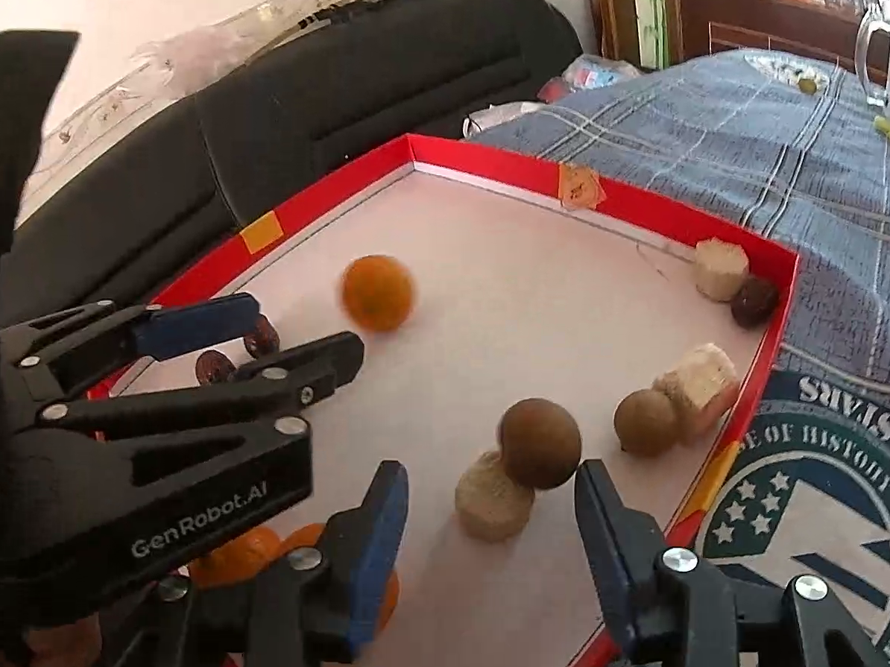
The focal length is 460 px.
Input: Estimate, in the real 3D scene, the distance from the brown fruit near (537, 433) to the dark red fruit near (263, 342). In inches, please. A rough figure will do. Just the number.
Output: 5
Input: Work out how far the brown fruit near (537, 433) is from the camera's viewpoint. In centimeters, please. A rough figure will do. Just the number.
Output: 12
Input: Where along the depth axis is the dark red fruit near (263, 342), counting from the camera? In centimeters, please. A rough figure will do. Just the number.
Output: 19
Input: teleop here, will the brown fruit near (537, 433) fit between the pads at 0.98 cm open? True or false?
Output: false
